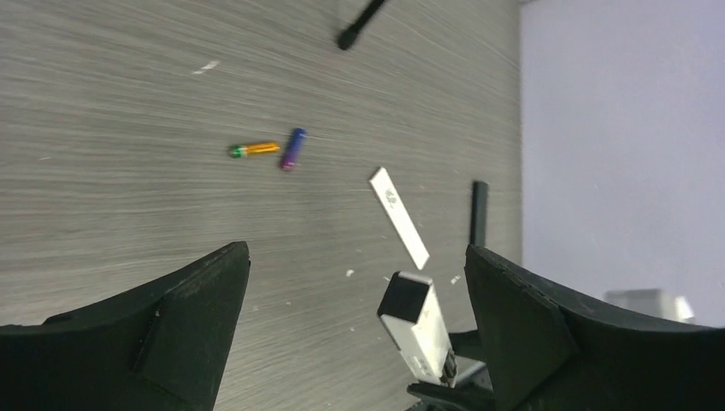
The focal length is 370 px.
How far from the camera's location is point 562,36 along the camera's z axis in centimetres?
75.0

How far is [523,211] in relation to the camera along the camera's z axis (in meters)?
0.789

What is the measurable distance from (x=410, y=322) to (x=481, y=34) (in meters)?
0.608

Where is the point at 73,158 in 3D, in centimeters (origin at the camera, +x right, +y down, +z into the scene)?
(-18.1, -3.0, 23.0)

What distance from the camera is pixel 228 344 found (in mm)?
128

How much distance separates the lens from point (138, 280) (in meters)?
0.255

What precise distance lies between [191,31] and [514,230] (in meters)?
0.665

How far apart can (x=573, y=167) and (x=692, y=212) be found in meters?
0.201

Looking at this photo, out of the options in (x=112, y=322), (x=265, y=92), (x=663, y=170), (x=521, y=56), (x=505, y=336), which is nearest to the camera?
(x=112, y=322)

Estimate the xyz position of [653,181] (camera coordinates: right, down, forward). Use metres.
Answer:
(0.523, -0.045, 0.657)

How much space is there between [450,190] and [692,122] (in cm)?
44.8

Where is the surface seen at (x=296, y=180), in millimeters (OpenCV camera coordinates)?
(-64, -25, 355)

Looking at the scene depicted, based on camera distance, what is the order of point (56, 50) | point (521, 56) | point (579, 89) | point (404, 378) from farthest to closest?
1. point (521, 56)
2. point (579, 89)
3. point (404, 378)
4. point (56, 50)

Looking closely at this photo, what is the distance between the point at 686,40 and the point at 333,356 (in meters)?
0.769

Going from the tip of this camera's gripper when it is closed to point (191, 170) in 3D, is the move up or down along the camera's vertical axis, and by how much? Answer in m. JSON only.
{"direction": "up", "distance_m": 0.046}

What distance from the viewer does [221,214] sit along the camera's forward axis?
0.986 ft

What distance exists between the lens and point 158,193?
26.6 cm

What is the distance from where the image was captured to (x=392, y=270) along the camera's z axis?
1.513ft

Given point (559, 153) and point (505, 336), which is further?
point (559, 153)

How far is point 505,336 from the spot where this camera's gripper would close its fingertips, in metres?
0.065

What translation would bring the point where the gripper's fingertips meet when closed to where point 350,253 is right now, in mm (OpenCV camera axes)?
(-10, 34, 259)

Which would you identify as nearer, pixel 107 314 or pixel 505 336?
pixel 107 314

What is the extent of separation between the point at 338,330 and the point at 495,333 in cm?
29.9

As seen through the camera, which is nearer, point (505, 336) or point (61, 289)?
point (505, 336)

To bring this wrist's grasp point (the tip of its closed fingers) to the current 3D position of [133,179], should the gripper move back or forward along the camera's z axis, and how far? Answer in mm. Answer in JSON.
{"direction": "forward", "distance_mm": 105}

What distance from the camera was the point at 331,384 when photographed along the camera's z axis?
383 mm

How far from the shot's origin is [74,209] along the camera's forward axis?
0.755ft
